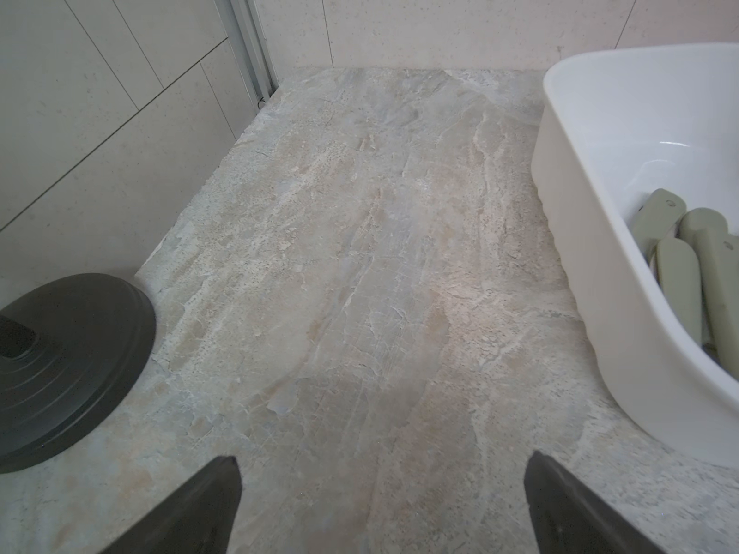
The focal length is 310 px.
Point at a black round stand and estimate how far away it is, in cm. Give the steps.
Position in the image: (50, 362)
Edge pixels: (54, 281), (54, 455)
Span in the image = 455 − 281 = 174 px
Physical span ≈ 10.1 cm
Depth = focal length × physical span / span in the image = 310 × 10.1 / 174 = 18.0 cm
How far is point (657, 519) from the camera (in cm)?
12.4
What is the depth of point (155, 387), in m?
0.175
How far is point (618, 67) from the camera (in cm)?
21.4
